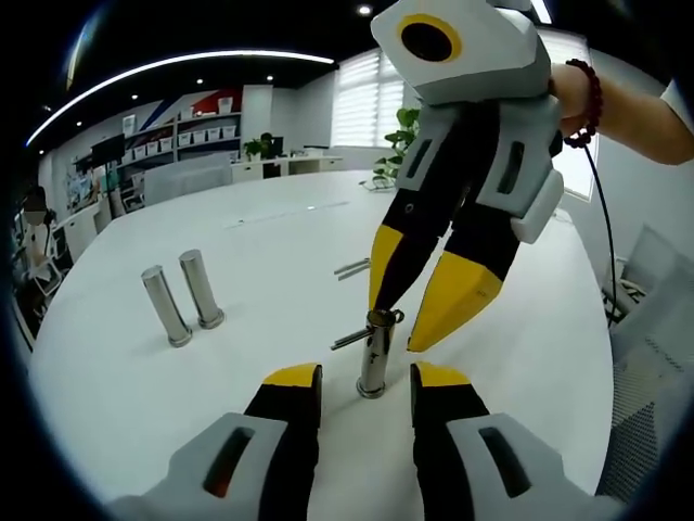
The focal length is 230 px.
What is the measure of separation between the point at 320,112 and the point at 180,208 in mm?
4529

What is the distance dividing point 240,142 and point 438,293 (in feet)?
17.611

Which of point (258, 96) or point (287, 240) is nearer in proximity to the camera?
point (287, 240)

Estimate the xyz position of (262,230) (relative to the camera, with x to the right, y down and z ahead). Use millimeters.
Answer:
(-166, -56, 354)

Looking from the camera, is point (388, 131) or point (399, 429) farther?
point (388, 131)

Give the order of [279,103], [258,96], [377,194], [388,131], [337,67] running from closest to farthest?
[377,194]
[388,131]
[337,67]
[258,96]
[279,103]

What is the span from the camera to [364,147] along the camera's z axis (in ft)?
10.847

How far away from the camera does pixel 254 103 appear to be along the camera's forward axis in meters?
3.764

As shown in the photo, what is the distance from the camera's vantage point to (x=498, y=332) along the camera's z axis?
17.5 centimetres

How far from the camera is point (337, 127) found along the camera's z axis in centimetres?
370.8

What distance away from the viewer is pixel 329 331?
0.174 m

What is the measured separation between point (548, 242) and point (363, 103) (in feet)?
12.164

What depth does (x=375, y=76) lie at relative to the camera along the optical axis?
107.30 inches

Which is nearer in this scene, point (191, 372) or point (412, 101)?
point (191, 372)

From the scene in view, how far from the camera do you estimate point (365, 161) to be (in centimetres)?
335.2

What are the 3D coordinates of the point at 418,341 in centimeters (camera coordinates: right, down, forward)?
(2.3, 3.2, 8.8)

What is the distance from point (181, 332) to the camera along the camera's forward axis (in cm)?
13.6

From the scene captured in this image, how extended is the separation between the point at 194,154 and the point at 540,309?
5.328 m

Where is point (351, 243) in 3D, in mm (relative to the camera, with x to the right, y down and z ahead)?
(-15, -29, 323)

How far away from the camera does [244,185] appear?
2.628ft

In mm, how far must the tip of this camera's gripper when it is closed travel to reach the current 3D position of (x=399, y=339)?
60

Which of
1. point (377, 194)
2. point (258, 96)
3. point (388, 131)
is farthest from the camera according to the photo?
point (258, 96)

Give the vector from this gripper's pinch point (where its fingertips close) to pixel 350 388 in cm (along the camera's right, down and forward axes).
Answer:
(-1.1, 2.0, 1.5)

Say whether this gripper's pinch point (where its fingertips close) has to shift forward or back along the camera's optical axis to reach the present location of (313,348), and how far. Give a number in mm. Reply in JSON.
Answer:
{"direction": "forward", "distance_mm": 41}

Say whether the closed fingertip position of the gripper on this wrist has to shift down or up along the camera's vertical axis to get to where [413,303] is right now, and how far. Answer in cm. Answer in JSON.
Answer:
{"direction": "up", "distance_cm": 2.1}

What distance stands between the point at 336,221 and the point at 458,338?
0.977ft

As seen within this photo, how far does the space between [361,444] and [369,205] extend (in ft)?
1.613
